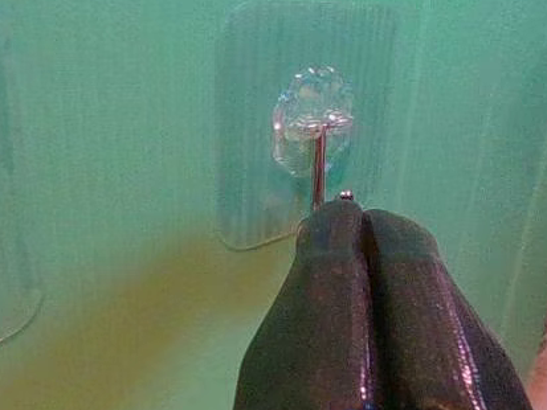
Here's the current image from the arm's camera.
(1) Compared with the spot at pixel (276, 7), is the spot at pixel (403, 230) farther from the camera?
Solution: No
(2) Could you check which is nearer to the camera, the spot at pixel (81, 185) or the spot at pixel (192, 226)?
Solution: The spot at pixel (81, 185)
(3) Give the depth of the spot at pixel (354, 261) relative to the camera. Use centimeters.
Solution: Approximately 7.5 centimetres
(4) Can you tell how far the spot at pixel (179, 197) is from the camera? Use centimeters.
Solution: Approximately 13.6 centimetres
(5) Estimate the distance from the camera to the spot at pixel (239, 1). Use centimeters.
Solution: Approximately 12.7 centimetres
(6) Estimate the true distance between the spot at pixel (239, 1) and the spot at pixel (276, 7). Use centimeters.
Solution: Approximately 1.1 centimetres
